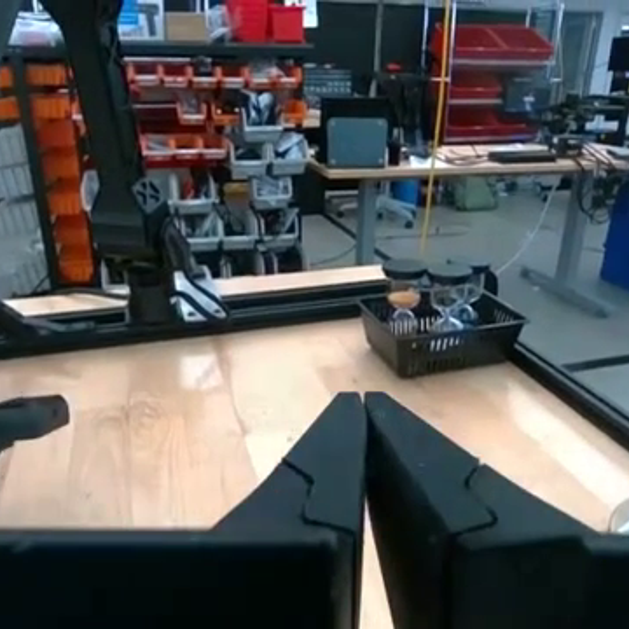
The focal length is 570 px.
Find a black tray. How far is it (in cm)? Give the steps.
Location: (420, 352)
Opposite edges: (367, 338), (519, 332)
Apparent size = √((519 - 367)² + (338 - 332)²) = 152 px
Real size ≈ 15.9 cm
Depth = focal length × real size / apparent size = 570 × 15.9 / 152 = 59.6 cm
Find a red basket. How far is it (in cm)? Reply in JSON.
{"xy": [289, 34], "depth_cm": 206.9}
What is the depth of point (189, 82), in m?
2.055
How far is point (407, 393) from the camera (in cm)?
54.9
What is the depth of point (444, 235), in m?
3.991
